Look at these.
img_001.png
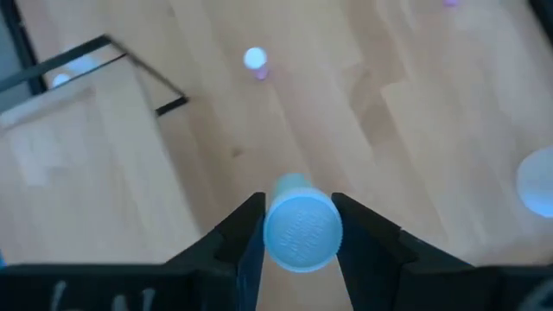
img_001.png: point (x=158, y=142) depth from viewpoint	27 cm
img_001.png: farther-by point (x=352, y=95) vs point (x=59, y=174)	12 cm
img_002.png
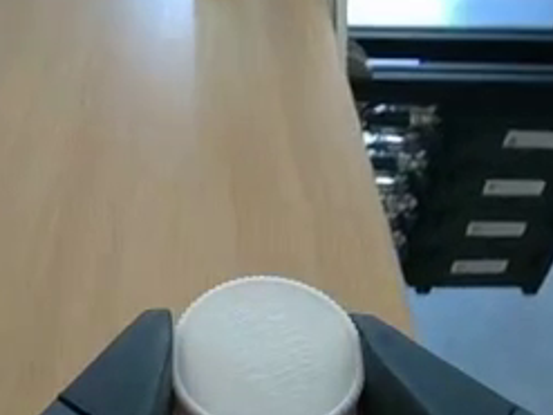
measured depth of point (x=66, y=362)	17 cm
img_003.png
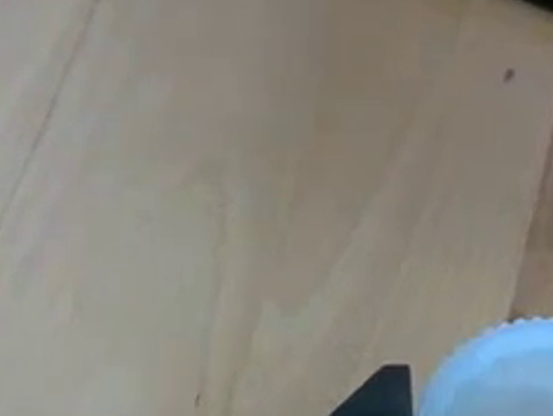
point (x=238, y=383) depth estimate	14 cm
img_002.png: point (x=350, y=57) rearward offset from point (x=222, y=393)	41 cm
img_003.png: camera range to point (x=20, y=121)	16 cm
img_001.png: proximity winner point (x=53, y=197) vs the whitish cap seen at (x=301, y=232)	The whitish cap seen at (x=301, y=232)
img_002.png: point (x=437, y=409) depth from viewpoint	8 cm
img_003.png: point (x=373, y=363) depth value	15 cm
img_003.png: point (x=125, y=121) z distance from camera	16 cm
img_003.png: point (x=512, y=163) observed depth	16 cm
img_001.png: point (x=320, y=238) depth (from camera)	8 cm
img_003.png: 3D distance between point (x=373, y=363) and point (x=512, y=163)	5 cm
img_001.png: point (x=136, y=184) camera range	27 cm
